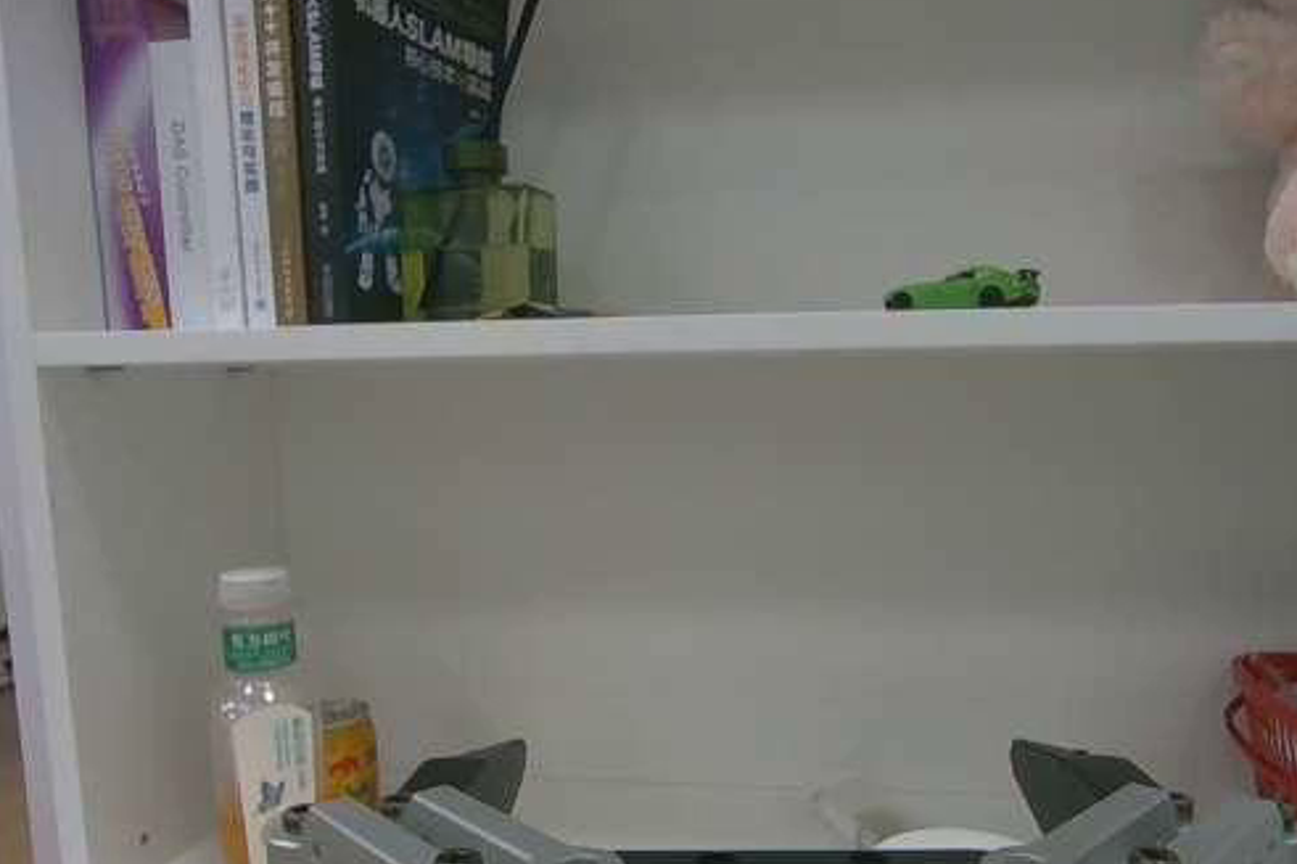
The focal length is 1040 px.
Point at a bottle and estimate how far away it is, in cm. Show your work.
Location: (265, 725)
Endpoints: (212, 741), (315, 741)
Span in the image = 315 - 212 = 103 px
True span ≈ 5.8 cm
Depth = focal length * true span / span in the image = 1040 * 5.8 / 103 = 58.6 cm
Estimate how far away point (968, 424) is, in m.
0.746
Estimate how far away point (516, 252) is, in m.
0.646
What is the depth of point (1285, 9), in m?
0.625
